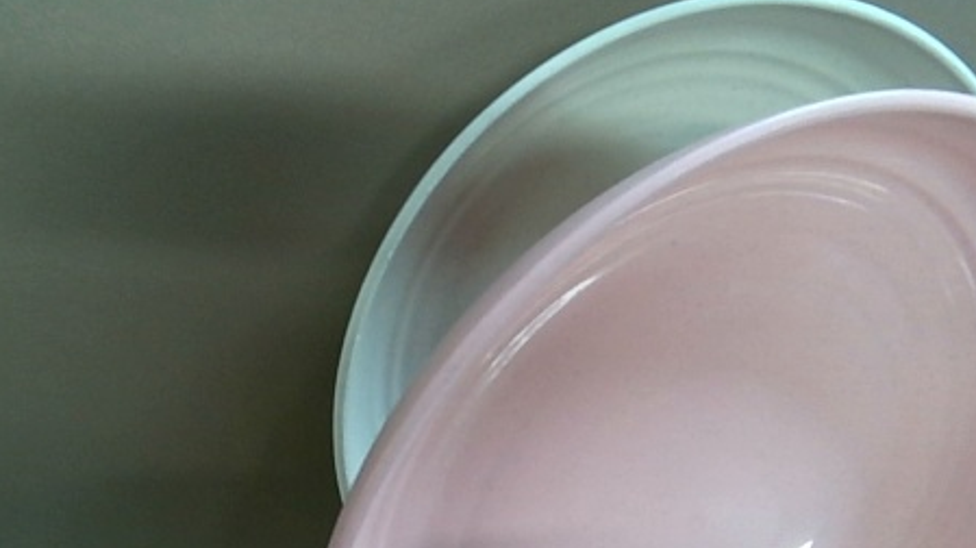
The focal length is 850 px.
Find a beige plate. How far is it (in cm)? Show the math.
Location: (579, 155)
Edge pixels: (343, 342), (881, 8)
Apparent span = √((881 - 343)² + (342 - 8)²) = 633 px
Real span ≈ 15.9 cm
Distance from the camera = focal length × real span / apparent span = 850 × 15.9 / 633 = 21.4 cm
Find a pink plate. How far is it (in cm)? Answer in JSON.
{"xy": [753, 483], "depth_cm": 17.6}
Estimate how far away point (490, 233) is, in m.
0.208
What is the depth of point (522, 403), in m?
0.159
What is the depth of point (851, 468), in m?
0.177
